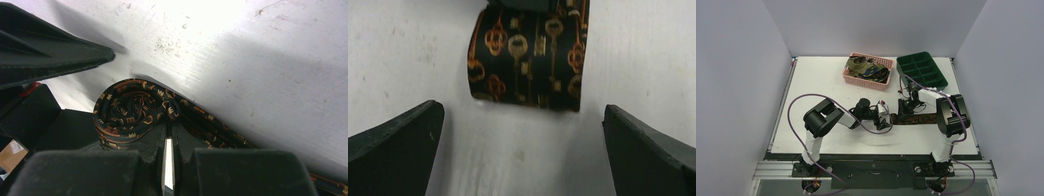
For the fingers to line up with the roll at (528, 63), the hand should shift 3 millimeters to the right.
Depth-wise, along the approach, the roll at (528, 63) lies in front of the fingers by 11 millimeters.
